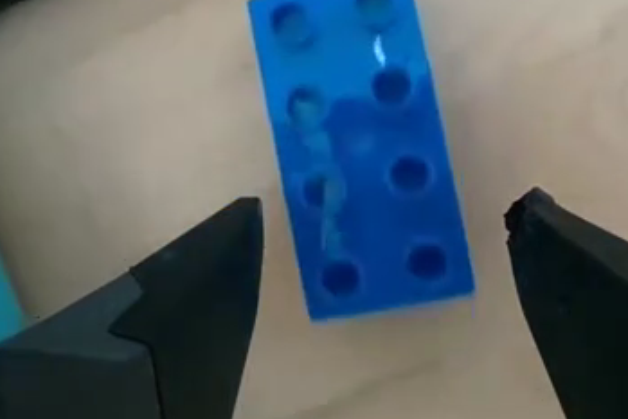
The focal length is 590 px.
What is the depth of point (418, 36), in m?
0.112
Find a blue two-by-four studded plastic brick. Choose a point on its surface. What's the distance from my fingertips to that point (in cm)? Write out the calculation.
Where the fingertips would meet: pixel (386, 231), depth ~ 11.0 cm
Blue two-by-four studded plastic brick: pixel (362, 142), depth ~ 11.2 cm
Ahead = object depth - fingertip depth = 11.2 - 11.0 = 0.2 cm
Right of the fingertips ~ -0.4 cm
Down from the fingertips ~ -1.7 cm
Total distance = sqrt(ahead**2 + right**2 + down**2) = sqrt(0.2**2 + (-0.4)**2 + (-1.7)**2) = 1.8 cm
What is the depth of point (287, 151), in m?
0.114
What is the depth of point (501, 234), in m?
0.128
